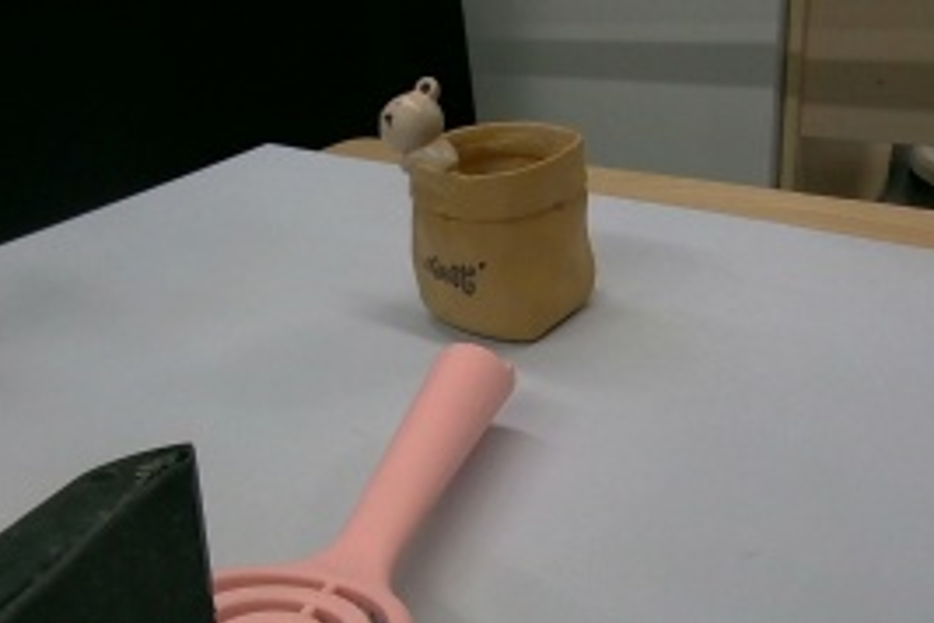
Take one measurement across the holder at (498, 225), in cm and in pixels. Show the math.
Actual span ≈ 10.6 cm
Edge pixels: (476, 123), (532, 340)
Apparent span = √((532 - 476)² + (340 - 123)²) = 224 px
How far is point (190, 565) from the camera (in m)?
0.084
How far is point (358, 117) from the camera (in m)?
1.368
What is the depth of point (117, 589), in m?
0.072
